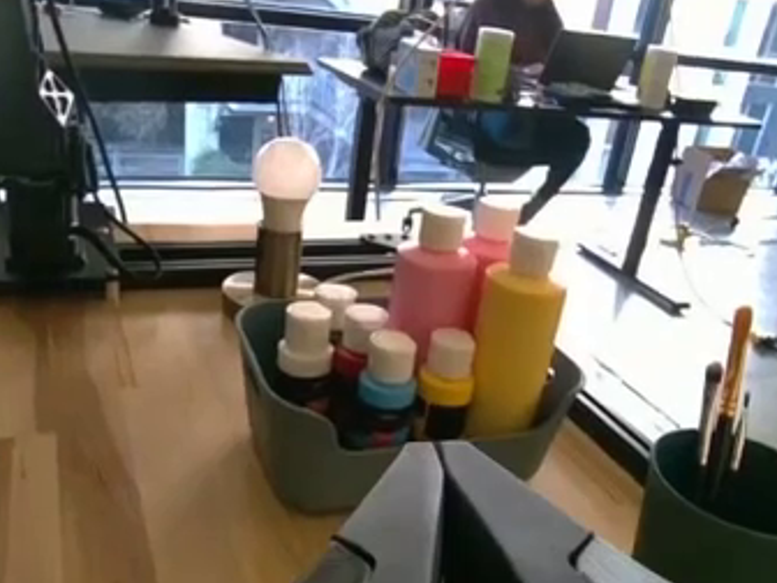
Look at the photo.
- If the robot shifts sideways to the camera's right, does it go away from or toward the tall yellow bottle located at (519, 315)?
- Toward
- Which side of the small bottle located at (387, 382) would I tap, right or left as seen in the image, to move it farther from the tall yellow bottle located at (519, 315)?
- Right
